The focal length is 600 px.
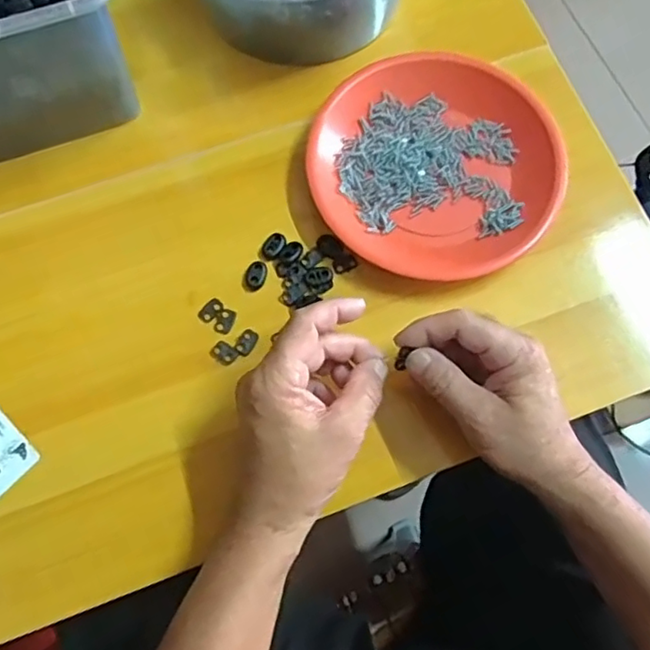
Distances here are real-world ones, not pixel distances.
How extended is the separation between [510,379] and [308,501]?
0.138 metres

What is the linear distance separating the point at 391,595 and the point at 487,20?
1.788 feet

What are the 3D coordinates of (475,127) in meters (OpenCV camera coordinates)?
(0.125, -0.164, 0.482)

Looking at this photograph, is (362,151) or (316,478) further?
(362,151)

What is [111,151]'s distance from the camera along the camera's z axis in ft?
1.823

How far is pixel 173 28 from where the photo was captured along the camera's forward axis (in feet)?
1.677

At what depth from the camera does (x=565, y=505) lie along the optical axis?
1.176ft

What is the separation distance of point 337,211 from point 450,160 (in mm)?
103

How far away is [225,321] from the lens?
44.9 cm

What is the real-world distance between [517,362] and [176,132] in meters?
0.381

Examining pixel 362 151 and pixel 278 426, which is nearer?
pixel 278 426

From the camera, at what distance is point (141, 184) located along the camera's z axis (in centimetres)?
57.5

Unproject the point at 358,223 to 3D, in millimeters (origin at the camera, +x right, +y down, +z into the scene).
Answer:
(26, -78, 454)

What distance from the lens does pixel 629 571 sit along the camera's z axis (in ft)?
1.146

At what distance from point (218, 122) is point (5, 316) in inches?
10.09

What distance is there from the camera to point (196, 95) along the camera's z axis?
544 millimetres

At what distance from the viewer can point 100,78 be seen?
0.445 meters

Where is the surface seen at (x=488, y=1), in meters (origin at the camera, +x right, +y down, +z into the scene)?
(0.154, -0.305, 0.542)

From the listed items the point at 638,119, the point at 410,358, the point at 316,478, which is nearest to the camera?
the point at 316,478

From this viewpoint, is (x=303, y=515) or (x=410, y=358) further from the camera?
(x=410, y=358)

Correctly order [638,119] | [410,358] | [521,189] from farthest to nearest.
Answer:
[638,119]
[521,189]
[410,358]

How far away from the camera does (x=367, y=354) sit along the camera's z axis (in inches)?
15.32

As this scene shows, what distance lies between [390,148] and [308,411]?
0.237 m
